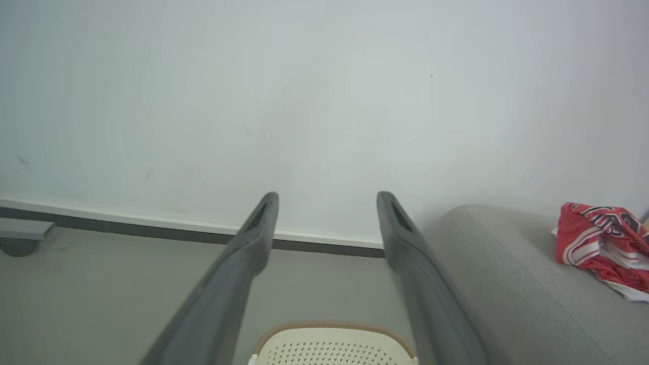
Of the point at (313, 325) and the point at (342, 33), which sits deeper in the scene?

the point at (342, 33)

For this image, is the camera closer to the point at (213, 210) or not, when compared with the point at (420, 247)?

nope

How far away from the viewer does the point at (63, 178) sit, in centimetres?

~55.1 centimetres

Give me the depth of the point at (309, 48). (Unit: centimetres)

~53.1 centimetres

